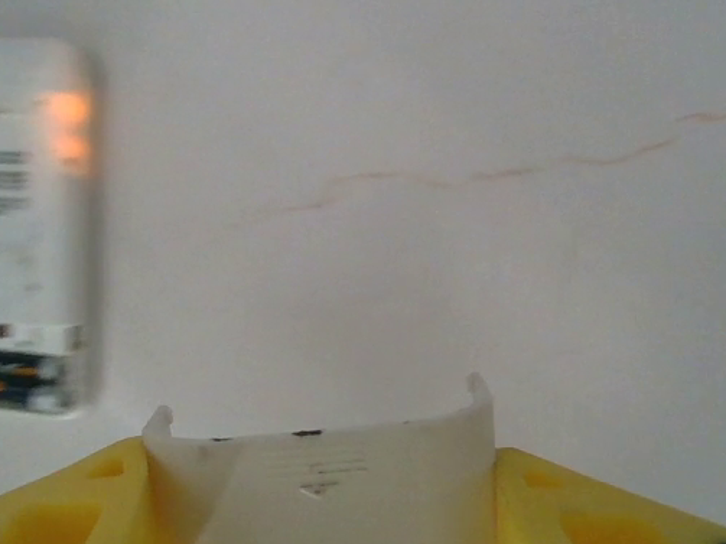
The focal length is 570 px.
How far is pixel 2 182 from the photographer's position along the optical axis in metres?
0.175

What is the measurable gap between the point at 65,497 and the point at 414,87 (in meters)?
0.154

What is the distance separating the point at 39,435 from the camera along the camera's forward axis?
0.202 metres

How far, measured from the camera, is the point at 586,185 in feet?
0.607

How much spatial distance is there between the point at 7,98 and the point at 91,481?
0.150 metres

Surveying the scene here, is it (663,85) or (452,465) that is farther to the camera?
(663,85)

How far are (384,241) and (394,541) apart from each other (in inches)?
4.66

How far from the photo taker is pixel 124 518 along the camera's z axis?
0.215 ft

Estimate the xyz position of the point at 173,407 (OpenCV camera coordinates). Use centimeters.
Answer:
(-6.8, 4.9, 19.9)

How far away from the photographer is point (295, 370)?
195 mm

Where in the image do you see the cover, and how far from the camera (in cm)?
[326,485], 8.0 cm

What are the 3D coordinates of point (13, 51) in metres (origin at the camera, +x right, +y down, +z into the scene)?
(-0.111, -0.071, 0.172)

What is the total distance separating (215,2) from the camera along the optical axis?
7.23 inches

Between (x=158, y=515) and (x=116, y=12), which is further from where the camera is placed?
(x=116, y=12)

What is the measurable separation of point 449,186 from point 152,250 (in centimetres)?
10.4

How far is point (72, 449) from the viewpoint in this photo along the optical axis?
0.663ft

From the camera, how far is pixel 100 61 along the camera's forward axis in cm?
18.7
